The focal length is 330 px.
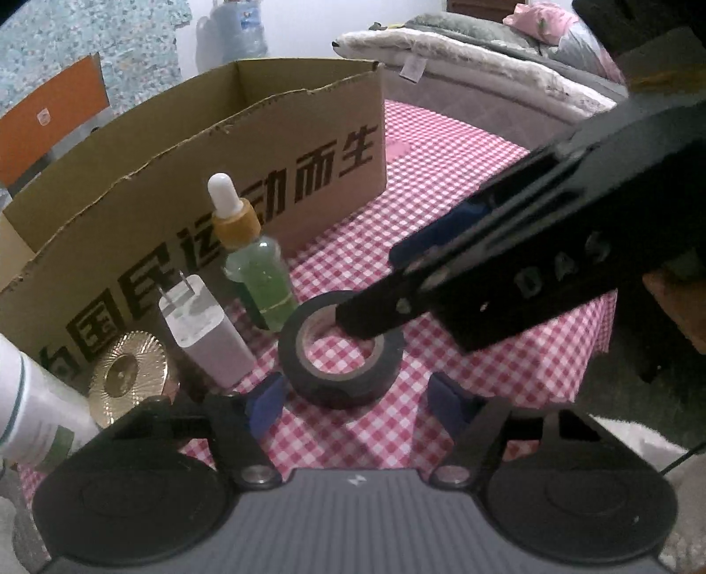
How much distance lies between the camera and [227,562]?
0.116 ft

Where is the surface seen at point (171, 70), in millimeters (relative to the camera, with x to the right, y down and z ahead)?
(-931, -1151, 1148)

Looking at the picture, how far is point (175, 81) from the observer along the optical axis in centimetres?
120.2

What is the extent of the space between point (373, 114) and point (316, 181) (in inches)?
2.43

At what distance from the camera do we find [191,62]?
1.205 metres

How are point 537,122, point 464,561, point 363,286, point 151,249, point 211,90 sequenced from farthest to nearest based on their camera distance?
point 537,122 > point 211,90 > point 363,286 > point 151,249 > point 464,561

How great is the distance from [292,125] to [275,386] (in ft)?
0.440

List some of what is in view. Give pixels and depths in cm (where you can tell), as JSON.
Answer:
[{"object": "gold-lidded jar", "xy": [128, 375], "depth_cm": 12.8}, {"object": "black tape roll", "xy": [342, 353], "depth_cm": 17.3}, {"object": "open cardboard box", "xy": [264, 146], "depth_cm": 15.6}, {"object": "white bottle", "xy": [31, 405]}, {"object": "green dropper bottle", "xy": [258, 264], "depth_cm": 15.1}, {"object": "white charger", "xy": [203, 331], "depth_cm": 13.7}]

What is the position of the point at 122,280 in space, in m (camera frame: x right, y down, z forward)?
(-0.118, -0.010, 0.135)

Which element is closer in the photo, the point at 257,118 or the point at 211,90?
the point at 257,118

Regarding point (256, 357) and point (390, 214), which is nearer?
point (256, 357)

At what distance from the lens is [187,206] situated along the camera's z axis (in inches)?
5.64

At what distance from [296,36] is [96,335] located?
206.1cm

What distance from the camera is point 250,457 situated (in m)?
0.066

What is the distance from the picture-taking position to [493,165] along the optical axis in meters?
0.279

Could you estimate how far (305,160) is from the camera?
182 millimetres

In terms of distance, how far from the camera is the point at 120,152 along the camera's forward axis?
24.3cm

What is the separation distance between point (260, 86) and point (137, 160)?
149 mm
